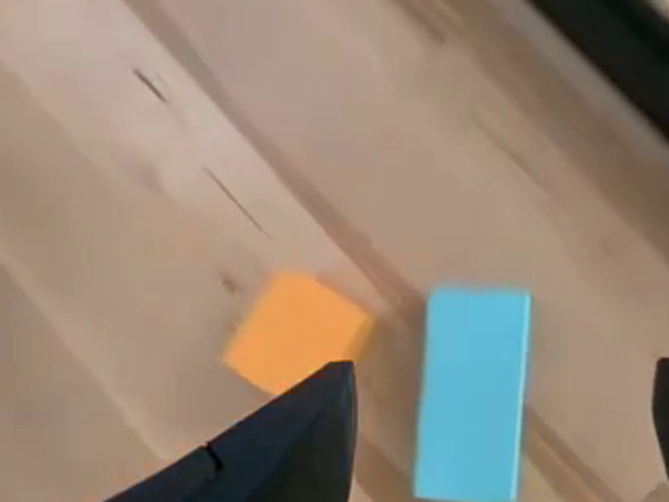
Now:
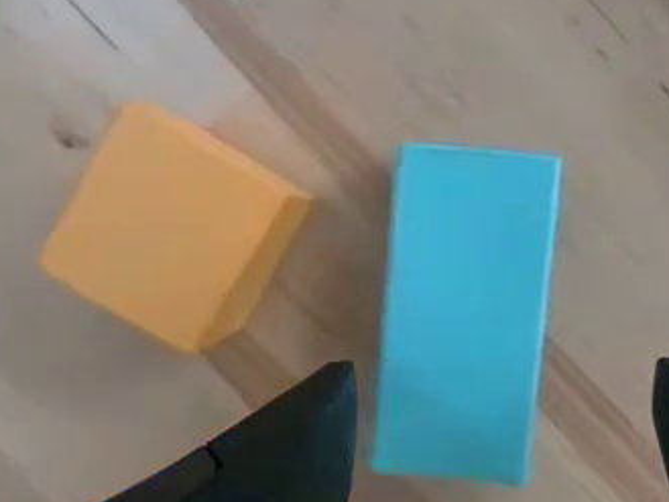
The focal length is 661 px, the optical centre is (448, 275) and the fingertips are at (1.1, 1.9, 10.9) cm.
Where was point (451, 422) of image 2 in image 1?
[462, 462]
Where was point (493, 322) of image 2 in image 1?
[488, 397]
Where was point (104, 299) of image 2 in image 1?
[258, 381]
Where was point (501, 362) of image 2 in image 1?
[494, 423]
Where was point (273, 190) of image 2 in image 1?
[355, 315]
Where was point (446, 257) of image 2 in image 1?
[458, 356]
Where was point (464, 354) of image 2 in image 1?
[470, 418]
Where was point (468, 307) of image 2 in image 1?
[472, 388]
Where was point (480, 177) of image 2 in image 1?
[478, 306]
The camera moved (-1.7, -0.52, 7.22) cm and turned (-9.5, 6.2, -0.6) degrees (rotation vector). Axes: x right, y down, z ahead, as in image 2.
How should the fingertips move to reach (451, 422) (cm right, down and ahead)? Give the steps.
Same point in image 1: (462, 462)
Lens distortion: small
Without the rotation = (462, 462) rotated by (9.5, -6.2, 0.6) degrees = (390, 348)
Parallax in y = 348 − 422 = -74 px
Pixels from centre = 348 − 275 = 73 px
Depth = (focal length × move down − pixels from centre × move ahead) ÷ parallax = (661 × (-0.52) − 73 × 7.22) ÷ (-74) = (-343.72 − 527.06) ÷ (-74) = -870.78 ÷ (-74) = 11.8 cm
Right of the camera = (x − centre x) × depth ÷ focal length = (451 − 448) × 11.8 ÷ 661 = 0.1 cm
Down from the camera = (y − centre y) × depth ÷ focal length = (422 − 275) × 11.8 ÷ 661 = 2.6 cm
Offset = (right, down, depth) − fingertips = (0.1, 2.6, 11.8) − (1.1, 1.9, 10.9) = (-1.0, 0.7, 0.9) cm
Between the fingers? maybe
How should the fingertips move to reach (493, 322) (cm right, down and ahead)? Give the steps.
Same point in image 1: (488, 397)
Lens distortion: small
Without the rotation = (488, 397) rotated by (9.5, -6.2, 0.6) degrees = (415, 286)
Parallax in x = 415 − 493 = -78 px
Pixels from centre = 415 − 448 = -33 px
Depth = (focal length × move right − pixels from centre × move ahead) ÷ parallax = (661 × (-1.7) − (-33) × 7.22) ÷ (-78) = (-1123.7 − (-238.26)) ÷ (-78) = -885.44 ÷ (-78) = 11.4 cm
Right of the camera = (x − centre x) × depth ÷ focal length = (493 − 448) × 11.4 ÷ 661 = 0.8 cm
Down from the camera = (y − centre y) × depth ÷ focal length = (322 − 275) × 11.4 ÷ 661 = 0.8 cm
Offset = (right, down, depth) − fingertips = (0.8, 0.8, 11.4) − (1.1, 1.9, 10.9) = (-0.3, -1.1, 0.5) cm
Between the fingers? maybe
